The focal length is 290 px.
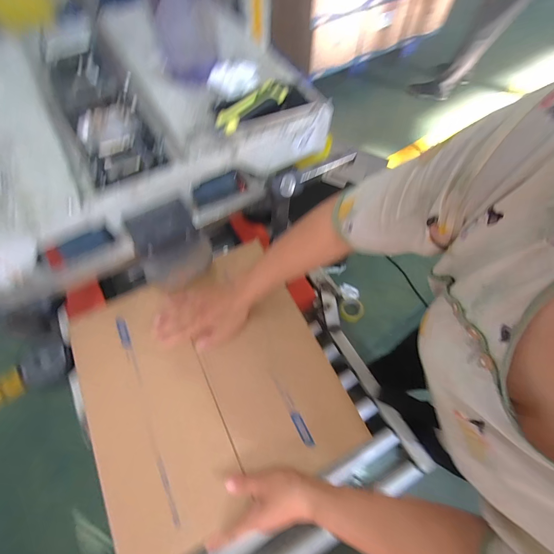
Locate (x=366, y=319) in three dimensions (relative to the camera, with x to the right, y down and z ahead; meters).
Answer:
(0.410, 0.196, 1.338)

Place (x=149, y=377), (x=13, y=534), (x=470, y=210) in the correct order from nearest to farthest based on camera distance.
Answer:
(x=470, y=210) < (x=149, y=377) < (x=13, y=534)

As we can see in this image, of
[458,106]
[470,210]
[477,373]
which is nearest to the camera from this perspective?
[470,210]

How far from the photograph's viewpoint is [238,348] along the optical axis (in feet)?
1.475

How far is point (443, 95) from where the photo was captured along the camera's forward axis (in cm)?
214.4

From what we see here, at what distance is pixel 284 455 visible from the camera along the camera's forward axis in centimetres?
39.4

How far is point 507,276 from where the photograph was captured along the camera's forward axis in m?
0.195

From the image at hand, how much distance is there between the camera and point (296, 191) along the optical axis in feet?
1.599

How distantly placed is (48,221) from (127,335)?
0.635 feet

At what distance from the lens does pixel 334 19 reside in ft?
5.663

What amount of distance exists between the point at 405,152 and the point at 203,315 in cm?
180.2

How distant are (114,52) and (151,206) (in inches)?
18.54

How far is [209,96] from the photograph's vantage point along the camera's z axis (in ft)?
1.650

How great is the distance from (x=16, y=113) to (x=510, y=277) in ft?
2.329

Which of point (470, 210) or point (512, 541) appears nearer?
point (470, 210)

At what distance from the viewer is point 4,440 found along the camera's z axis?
106.7 cm

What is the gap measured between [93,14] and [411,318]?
1407 millimetres

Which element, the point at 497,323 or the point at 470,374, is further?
the point at 470,374

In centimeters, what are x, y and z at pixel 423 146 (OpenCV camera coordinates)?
(89.5, -79.8, 178.7)

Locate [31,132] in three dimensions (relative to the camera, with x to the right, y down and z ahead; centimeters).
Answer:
(-38.8, -22.8, 46.4)

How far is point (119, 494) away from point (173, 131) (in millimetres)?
533

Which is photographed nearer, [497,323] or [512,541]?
[497,323]

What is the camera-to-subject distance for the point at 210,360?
1.456ft
